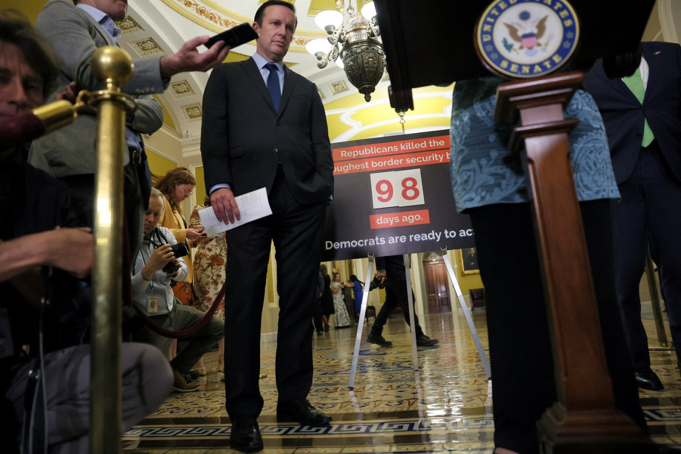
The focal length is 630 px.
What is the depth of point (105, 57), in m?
1.567
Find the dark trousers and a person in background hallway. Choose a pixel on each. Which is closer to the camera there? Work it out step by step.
Dark trousers: pixel (531, 320), depth ≈ 183.0 cm
Person in background hallway: pixel (177, 224), depth ≈ 459.6 cm
Depths: 183.0 < 459.6
Answer: dark trousers
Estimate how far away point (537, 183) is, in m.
1.649
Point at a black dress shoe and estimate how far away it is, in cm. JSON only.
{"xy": [301, 413], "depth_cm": 264.9}
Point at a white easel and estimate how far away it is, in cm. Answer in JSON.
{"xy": [411, 315], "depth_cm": 389.1}
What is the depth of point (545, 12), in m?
1.665
